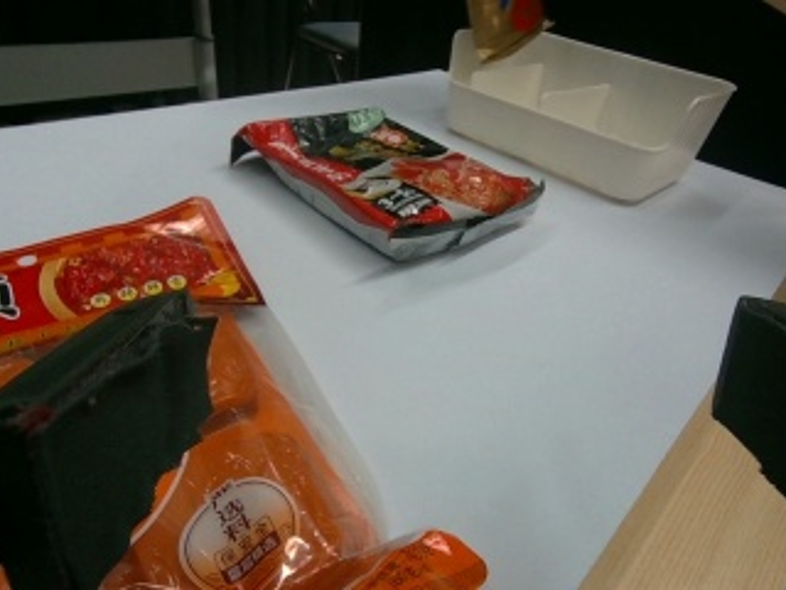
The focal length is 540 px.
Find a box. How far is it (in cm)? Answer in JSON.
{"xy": [593, 111], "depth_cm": 53.7}
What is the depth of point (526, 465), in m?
0.22
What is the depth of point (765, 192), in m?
0.52
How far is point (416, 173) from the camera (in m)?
0.35
